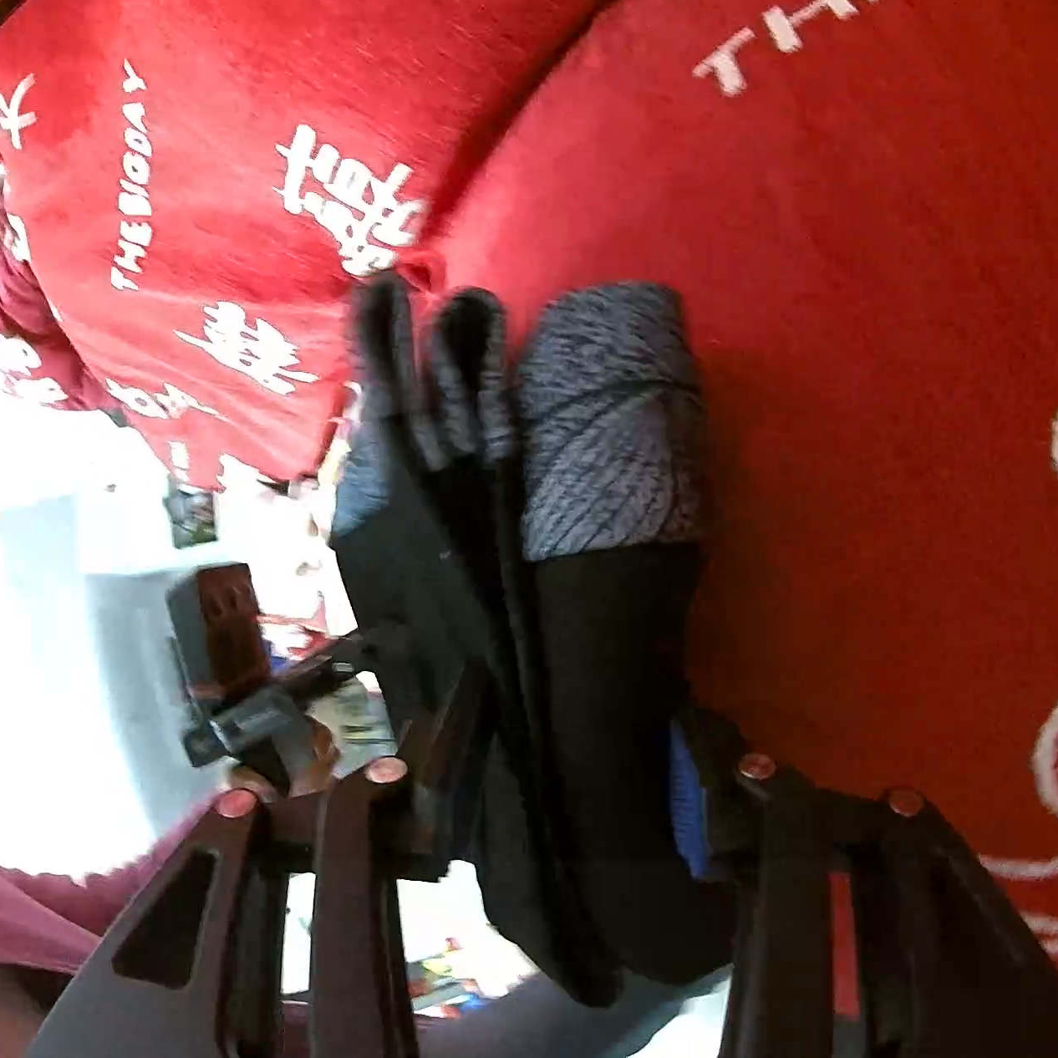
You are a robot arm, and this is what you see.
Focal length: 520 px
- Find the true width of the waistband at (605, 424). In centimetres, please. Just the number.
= 3.3
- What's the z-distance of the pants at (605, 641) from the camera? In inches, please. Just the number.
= 3.5
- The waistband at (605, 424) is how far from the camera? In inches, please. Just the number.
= 3.4
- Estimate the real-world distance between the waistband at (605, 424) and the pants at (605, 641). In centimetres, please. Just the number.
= 3.8
